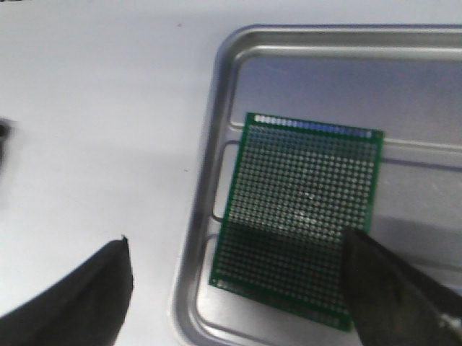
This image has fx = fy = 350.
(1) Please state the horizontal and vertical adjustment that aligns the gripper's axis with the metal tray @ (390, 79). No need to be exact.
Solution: Right 7 cm, up 5 cm.
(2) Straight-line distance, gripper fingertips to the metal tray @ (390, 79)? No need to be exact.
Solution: 10 cm.
